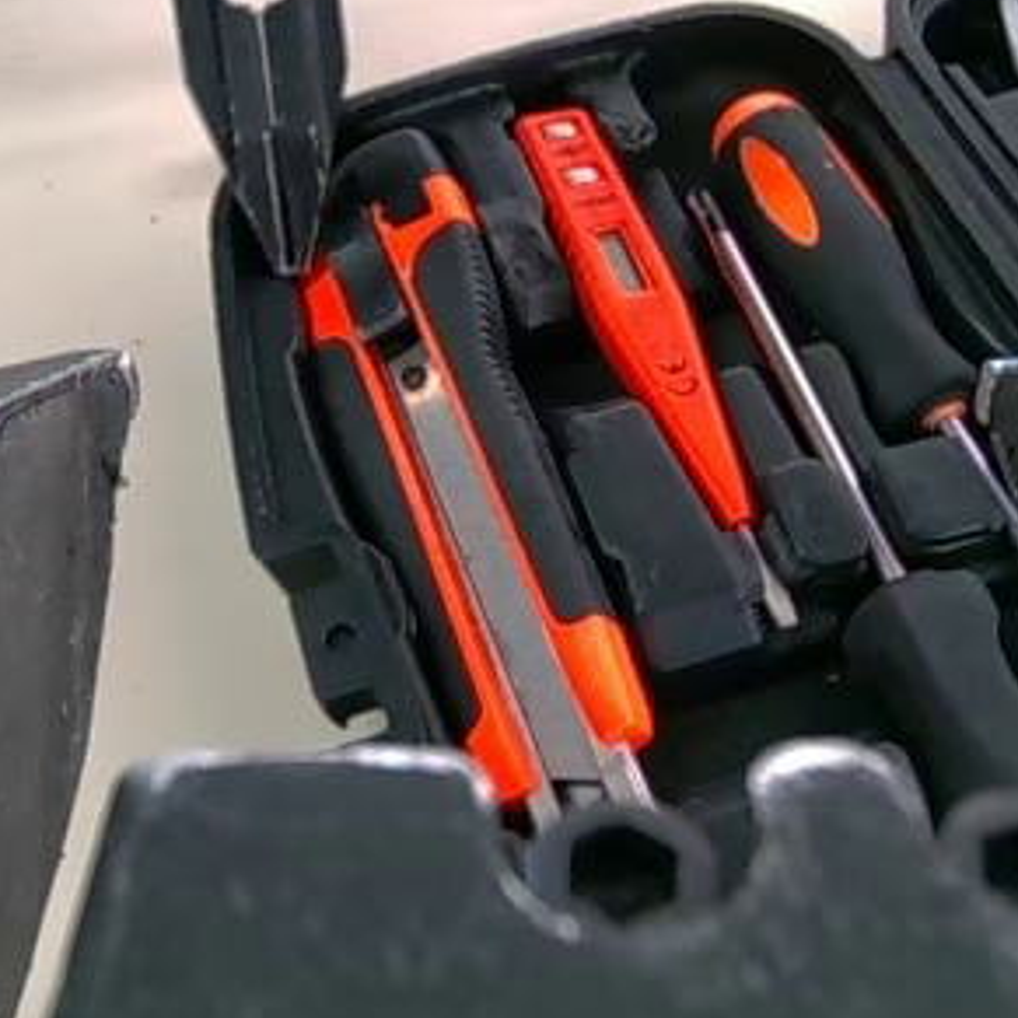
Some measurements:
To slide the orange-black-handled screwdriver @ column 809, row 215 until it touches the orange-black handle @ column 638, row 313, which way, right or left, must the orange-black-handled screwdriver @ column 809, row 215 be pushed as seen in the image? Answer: Left.
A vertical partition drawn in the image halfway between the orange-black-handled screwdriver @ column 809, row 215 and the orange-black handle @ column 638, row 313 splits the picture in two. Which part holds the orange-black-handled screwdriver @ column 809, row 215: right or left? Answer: Right.
